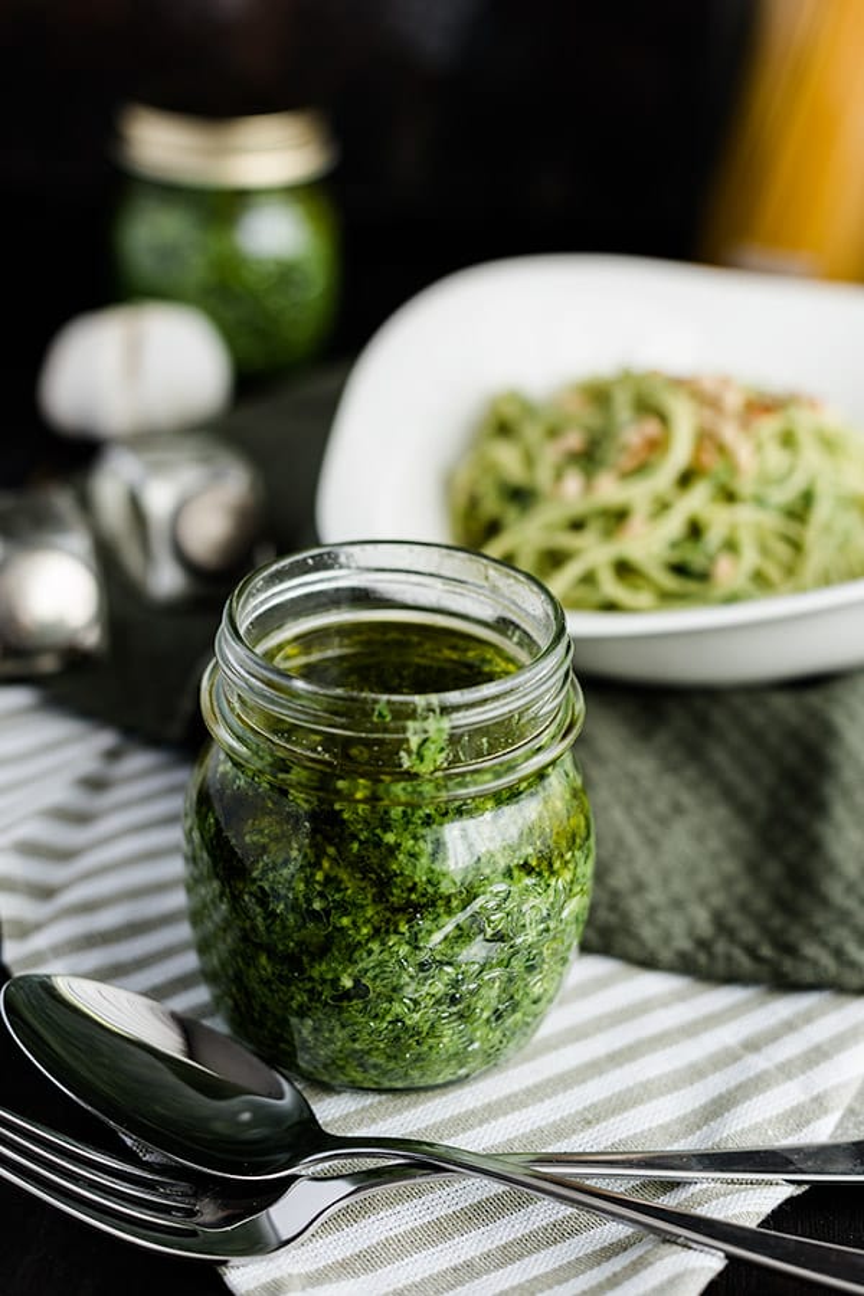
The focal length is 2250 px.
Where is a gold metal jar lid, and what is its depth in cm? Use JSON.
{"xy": [223, 147], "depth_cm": 69.1}
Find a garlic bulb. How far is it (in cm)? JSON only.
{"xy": [134, 372], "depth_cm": 68.3}
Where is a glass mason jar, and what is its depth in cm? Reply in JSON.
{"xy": [388, 814], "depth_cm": 44.5}
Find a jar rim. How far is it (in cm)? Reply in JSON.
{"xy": [392, 592], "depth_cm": 47.8}
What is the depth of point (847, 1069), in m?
0.482
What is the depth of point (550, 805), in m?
0.459
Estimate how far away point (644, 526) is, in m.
0.590
